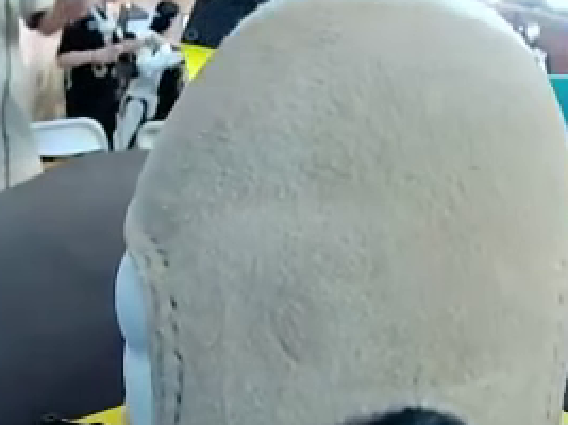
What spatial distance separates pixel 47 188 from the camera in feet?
1.814

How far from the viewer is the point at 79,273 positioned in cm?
27.7

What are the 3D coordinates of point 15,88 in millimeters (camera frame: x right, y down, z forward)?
(-598, -277, 836)

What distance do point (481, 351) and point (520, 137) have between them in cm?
2.8

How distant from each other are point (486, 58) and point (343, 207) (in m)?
0.027

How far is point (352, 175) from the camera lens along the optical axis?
0.051 metres

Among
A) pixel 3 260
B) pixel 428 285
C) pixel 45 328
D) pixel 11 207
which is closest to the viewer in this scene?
pixel 428 285

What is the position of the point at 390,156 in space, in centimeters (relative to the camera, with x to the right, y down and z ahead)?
(1.2, -0.7, 5.1)

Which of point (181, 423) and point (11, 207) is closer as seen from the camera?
point (181, 423)

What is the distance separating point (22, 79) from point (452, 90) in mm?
1050

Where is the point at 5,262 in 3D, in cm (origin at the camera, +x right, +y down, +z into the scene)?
(-21.6, 3.5, 29.5)

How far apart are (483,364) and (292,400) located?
24 mm

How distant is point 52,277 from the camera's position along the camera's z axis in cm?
27.1

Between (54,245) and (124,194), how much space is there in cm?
17.2

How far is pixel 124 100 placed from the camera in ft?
10.396

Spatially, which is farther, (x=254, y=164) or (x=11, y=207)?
(x=11, y=207)

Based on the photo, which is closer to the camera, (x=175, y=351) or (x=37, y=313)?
(x=175, y=351)

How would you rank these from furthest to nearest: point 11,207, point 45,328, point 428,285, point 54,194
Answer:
1. point 54,194
2. point 11,207
3. point 45,328
4. point 428,285

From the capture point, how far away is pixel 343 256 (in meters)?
0.051

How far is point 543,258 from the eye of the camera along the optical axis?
2.04 inches

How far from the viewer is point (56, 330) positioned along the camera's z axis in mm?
204

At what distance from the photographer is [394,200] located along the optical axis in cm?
5.1
